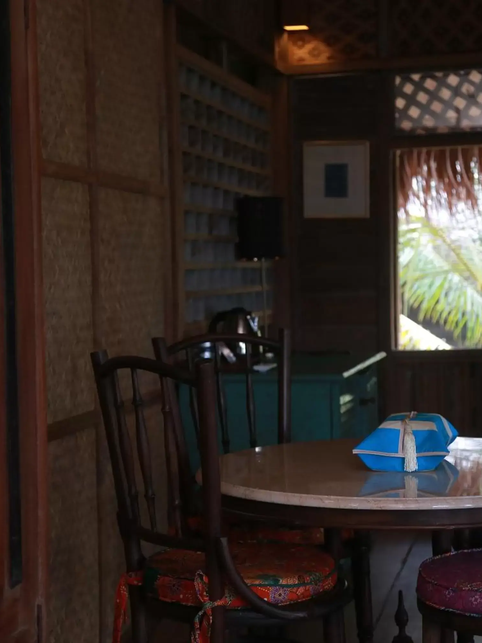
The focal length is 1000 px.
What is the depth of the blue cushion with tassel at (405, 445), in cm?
233.0
